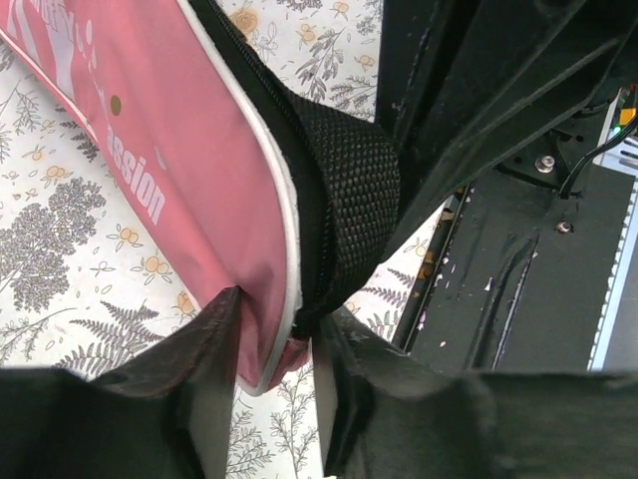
Identify the one closer to the camera: pixel column 270, row 340 or pixel column 280, row 25.
Answer:
Pixel column 270, row 340
Roughly how far is pixel column 417, row 163 from pixel column 375, row 357 in the actual scene? Roughly is fine.
Answer:
About 2 inches
What is the depth value of pixel column 417, row 163? Roughly is fine.
Answer:
About 4 inches
camera to pixel column 259, row 214 distance pls
Roughly is fine.
Answer:
About 4 inches
